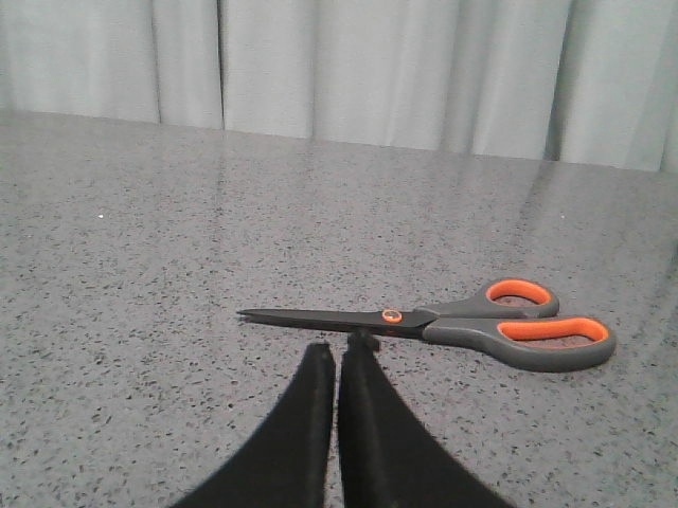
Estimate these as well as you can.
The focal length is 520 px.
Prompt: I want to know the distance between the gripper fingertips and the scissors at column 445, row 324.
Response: That's about 6.7 inches.

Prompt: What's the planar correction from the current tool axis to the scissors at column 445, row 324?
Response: Go 2.3 inches right and 2.8 inches down.

